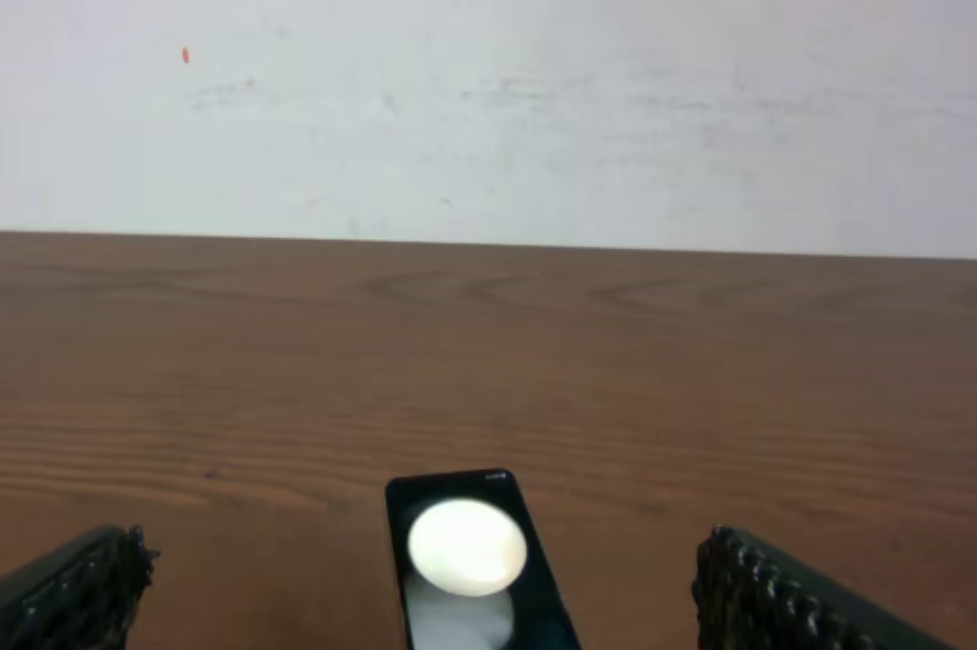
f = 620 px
How distant is the phone at pixel 487,618 from the gripper fingertips in inches? Answer: 7.4
